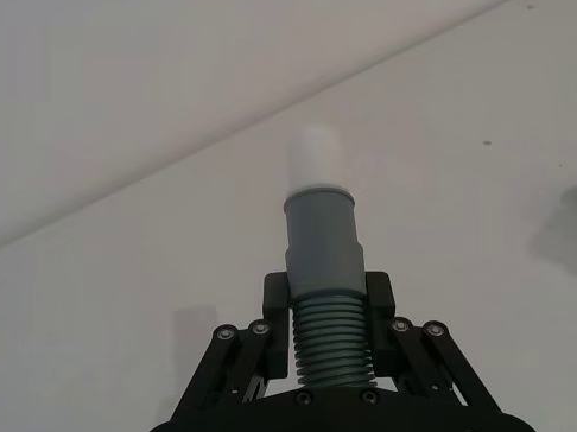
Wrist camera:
- Looking at this photo, what's the depth of pixel column 384, row 178? A rough figure will do.
- 311 mm
- Which is closer to where the photo was taken from, pixel column 353, row 106 or the smooth grey cuff near column 321, row 235?
- the smooth grey cuff near column 321, row 235
- Please give distance of the smooth grey cuff near column 321, row 235 from pixel column 238, row 205. A rough figure will do.
- 164 mm
- Depth order question: does pixel column 238, row 205 come after pixel column 390, row 52 going away from the camera?
- no
- Depth to pixel column 316, row 324, please. A rough figure will do.
- 137 mm
